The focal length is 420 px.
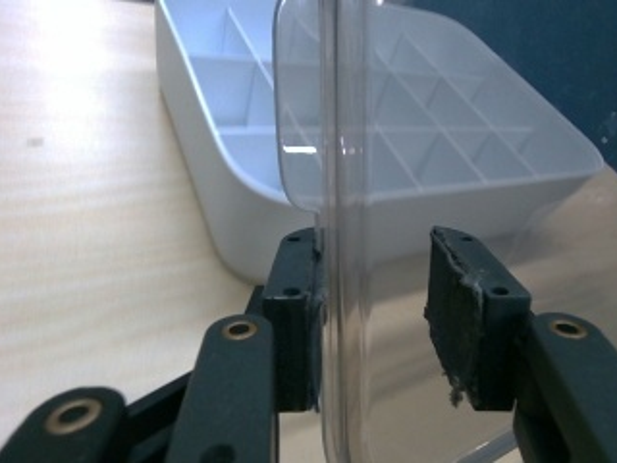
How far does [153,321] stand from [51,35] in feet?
0.846

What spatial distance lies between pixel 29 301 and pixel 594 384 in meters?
0.228

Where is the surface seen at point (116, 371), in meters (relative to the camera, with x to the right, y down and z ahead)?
(-0.087, 0.064, 0.198)

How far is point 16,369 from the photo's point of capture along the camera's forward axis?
18.7 cm

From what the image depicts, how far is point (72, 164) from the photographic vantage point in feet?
0.865

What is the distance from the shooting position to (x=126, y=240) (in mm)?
243

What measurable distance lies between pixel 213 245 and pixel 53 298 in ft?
0.277

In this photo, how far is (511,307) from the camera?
0.068 m

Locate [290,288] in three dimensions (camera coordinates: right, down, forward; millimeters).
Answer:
(-3, 10, 75)

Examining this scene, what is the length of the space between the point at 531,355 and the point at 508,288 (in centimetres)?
1.2

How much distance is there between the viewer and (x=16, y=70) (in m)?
0.299

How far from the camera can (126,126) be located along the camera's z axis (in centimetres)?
30.0

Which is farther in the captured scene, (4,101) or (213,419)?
(4,101)

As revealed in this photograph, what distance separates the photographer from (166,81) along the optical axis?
11.75 inches

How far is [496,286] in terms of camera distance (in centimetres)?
7.1

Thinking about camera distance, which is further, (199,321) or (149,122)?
(149,122)

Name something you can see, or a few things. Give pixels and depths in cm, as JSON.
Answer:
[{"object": "tray", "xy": [214, 193], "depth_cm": 22.2}]

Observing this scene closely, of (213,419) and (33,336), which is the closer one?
(213,419)
